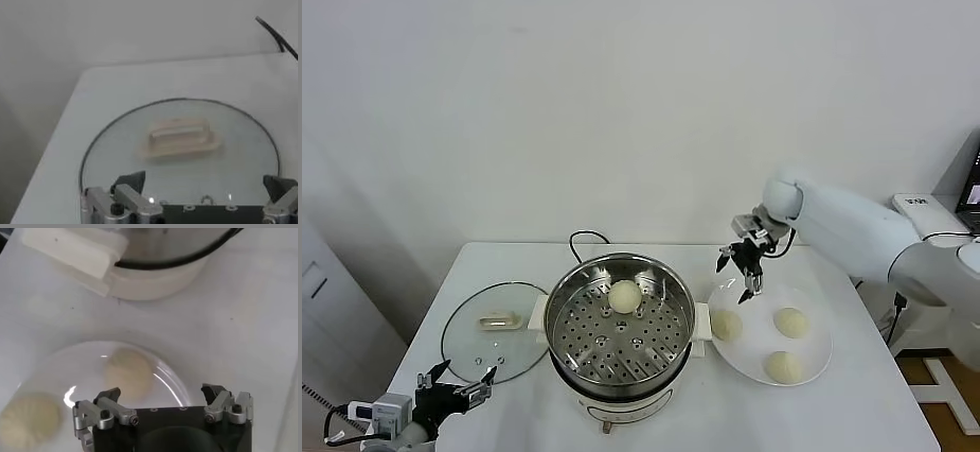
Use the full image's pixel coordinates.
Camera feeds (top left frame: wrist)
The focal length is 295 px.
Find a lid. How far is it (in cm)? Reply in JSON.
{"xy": [179, 148], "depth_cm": 40.0}
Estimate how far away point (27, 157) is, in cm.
78.3
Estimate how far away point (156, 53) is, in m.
0.643
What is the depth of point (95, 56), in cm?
63.6
